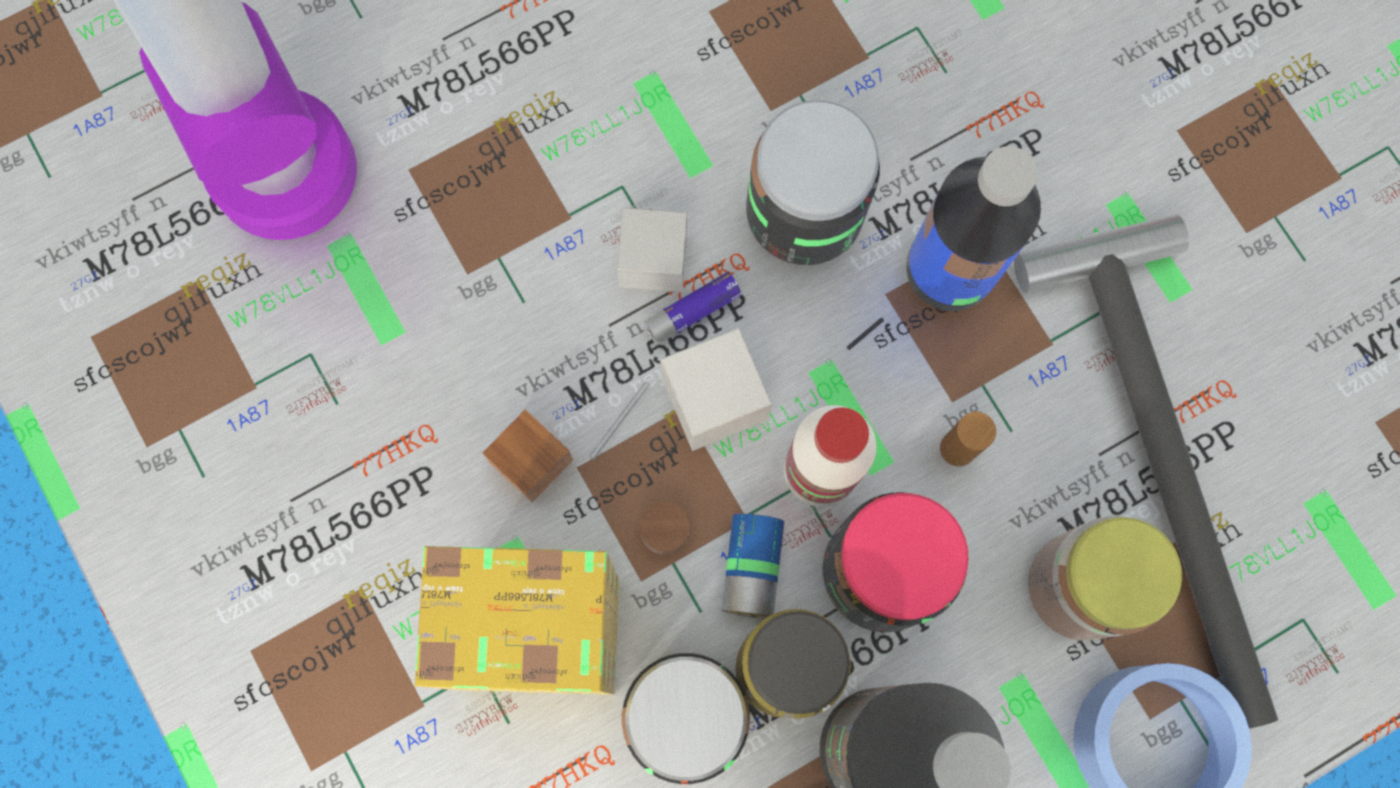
Depth comparison of the bottle located at <829, 455> and the point at <713, 148>: the farther is the point at <713, 148>.
The camera sees the point at <409, 607> at a depth of 0.932 meters.
Seen from the camera, the jar located at <812, 182> lies at a depth of 0.888 meters.
The camera is separated from the point at <808, 245> by 0.935 meters.
